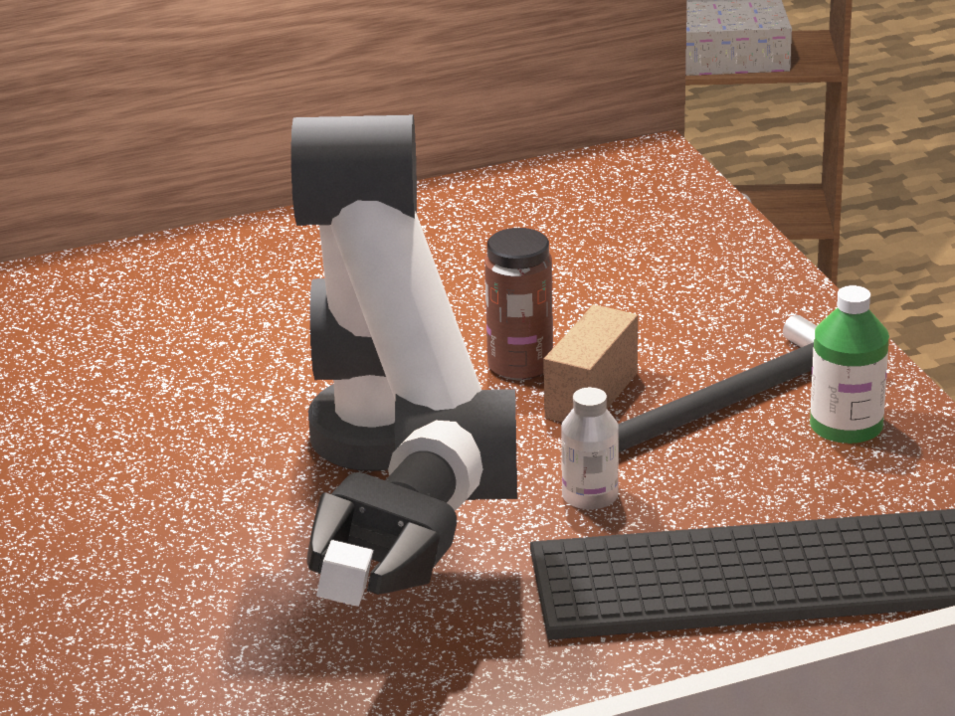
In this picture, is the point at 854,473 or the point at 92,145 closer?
the point at 854,473

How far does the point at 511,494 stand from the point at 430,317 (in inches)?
6.61

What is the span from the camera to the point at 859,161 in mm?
5002

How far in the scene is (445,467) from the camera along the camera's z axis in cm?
215.1

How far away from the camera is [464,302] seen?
268.7 centimetres

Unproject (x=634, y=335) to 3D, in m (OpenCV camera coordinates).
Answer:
(0.154, -0.022, 2.526)

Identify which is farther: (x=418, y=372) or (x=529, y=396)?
(x=529, y=396)

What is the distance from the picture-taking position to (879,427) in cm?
245.0

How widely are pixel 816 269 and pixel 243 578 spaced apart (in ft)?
2.548

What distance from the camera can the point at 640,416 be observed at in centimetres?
244.5

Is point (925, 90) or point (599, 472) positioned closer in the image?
point (599, 472)

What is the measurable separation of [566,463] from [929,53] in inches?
129.00

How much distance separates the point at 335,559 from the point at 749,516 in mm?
500

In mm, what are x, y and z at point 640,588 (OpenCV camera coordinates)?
(141, 199, 2225)

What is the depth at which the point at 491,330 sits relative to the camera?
2534mm

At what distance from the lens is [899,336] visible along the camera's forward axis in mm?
4436

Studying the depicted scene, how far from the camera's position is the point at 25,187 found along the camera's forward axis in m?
2.754

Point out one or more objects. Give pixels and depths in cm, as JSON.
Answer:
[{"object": "box", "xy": [591, 359], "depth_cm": 245.2}, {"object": "hammer", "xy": [725, 389], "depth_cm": 248.5}]
